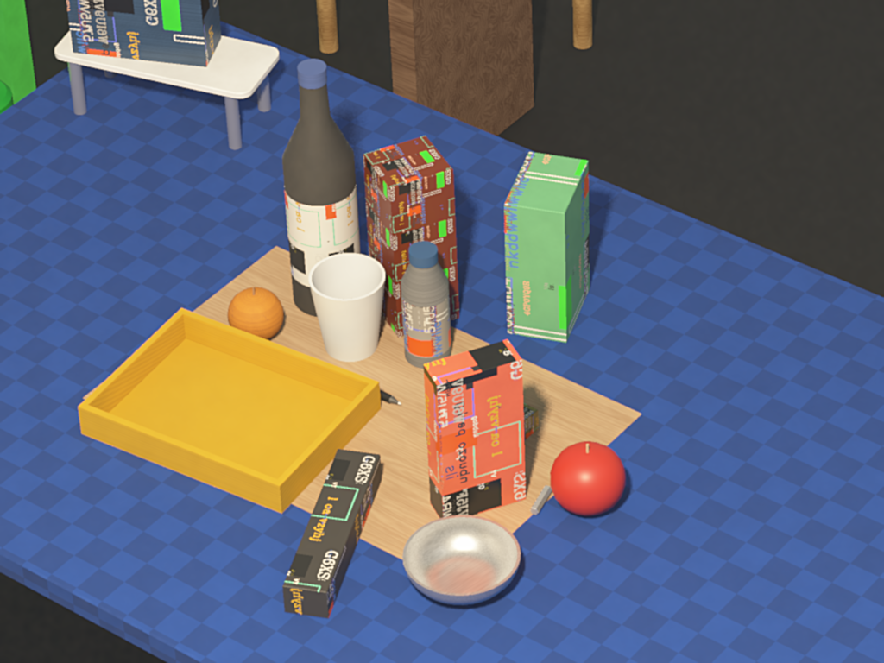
**How much is the distance from the tray seen at [230, 409] to the bottle seen at [318, 186] in metres?**
approximately 0.25 m

**Depth reading at the tray seen at [230, 409] in metres?**
approximately 3.61 m

**What distance separates the cup seen at [348, 304] from the camera in metres?**
approximately 3.61 m

